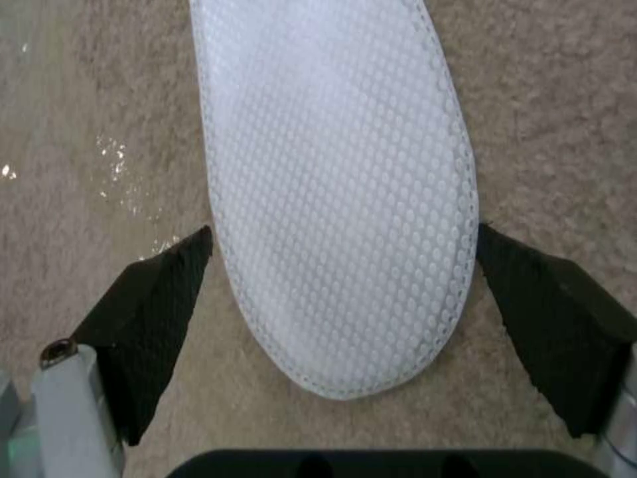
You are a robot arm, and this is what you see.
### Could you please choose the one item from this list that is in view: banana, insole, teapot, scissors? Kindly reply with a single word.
Insole

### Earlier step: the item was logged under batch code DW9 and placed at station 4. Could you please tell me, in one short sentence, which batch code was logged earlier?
The batch code logged earlier was DW9.

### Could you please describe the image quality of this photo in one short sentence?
The image is a little soft and grainy, with some bright glare at the left.

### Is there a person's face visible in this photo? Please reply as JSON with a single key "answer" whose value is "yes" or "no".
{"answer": "no"}

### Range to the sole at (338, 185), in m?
It's about 0.135m away.

